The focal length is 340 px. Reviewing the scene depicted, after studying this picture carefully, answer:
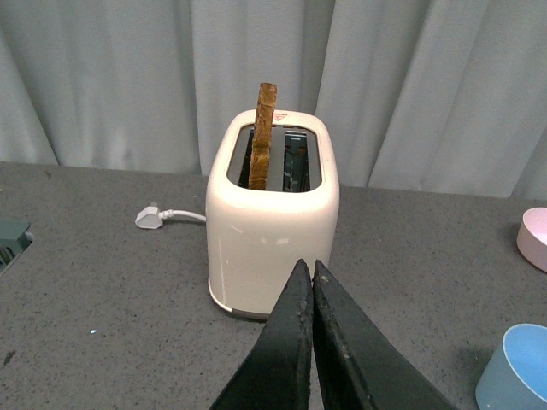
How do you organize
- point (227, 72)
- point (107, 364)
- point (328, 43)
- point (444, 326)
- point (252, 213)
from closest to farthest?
point (252, 213), point (107, 364), point (444, 326), point (328, 43), point (227, 72)

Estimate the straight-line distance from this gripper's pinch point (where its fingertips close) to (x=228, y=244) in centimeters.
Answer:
22.8

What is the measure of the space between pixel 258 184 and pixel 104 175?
0.42 meters

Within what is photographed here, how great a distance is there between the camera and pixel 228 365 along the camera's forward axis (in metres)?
0.34

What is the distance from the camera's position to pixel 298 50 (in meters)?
0.50

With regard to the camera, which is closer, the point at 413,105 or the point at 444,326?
the point at 444,326

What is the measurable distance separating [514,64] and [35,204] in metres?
0.76

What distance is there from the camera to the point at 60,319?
37.6 centimetres

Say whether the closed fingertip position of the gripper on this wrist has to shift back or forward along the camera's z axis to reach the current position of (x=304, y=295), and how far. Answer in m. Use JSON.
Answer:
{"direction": "back", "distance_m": 0.021}

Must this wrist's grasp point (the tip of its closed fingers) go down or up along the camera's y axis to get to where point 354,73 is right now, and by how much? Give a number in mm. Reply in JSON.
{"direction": "up", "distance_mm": 222}

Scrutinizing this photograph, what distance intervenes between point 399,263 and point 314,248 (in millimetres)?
208

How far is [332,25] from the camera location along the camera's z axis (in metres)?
0.47

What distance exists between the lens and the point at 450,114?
0.54 m

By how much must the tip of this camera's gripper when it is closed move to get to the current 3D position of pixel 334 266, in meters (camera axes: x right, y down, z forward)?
(0.073, 0.058, 0.362)

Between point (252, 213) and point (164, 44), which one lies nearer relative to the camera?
point (252, 213)

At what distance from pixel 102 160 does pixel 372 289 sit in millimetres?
529

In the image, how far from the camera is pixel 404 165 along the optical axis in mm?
594

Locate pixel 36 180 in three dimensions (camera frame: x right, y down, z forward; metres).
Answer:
(-0.417, -0.052, 0.596)

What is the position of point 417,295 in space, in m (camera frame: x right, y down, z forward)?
(0.183, 0.109, 0.430)

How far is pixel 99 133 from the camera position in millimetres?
608

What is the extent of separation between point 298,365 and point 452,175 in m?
0.64

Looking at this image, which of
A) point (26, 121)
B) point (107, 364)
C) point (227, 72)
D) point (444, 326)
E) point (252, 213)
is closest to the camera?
point (252, 213)

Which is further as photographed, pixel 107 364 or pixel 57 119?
pixel 57 119

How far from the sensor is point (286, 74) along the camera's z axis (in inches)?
20.53

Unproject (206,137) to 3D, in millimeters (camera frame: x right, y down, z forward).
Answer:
(-115, -127, 591)

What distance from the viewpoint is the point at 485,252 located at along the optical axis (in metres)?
0.50

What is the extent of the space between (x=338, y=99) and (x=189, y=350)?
0.41m
